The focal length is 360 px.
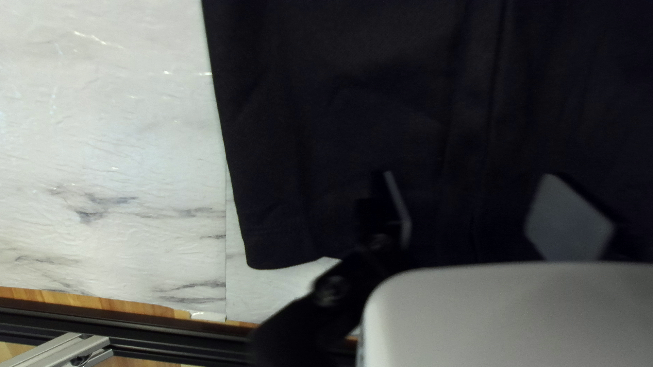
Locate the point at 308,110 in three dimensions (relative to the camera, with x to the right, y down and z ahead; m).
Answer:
(-0.003, -0.034, 0.161)

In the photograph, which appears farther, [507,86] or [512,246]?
[512,246]

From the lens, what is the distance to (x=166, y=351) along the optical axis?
0.795ft

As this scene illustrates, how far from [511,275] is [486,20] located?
10.5cm

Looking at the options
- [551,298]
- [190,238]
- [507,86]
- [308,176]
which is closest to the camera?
[551,298]

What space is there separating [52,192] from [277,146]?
0.13 m

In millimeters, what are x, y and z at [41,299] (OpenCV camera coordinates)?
(-191, 79, 249)

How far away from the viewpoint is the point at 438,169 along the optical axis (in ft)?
0.56

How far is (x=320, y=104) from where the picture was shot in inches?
6.26

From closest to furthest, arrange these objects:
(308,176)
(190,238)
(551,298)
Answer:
(551,298) → (308,176) → (190,238)

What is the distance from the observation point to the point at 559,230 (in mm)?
129

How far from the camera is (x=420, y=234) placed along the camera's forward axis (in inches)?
7.29

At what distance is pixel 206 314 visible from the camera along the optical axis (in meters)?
0.24

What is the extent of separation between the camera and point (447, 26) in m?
0.14

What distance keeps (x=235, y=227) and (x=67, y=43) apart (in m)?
0.11

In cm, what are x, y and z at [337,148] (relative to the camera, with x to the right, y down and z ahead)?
(1.0, -1.7, 16.8)

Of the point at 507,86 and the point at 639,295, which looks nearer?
the point at 639,295

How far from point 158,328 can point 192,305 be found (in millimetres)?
36

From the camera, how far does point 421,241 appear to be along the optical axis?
0.19 m

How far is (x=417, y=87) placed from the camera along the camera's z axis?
5.97 inches

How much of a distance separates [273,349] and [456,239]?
128 mm
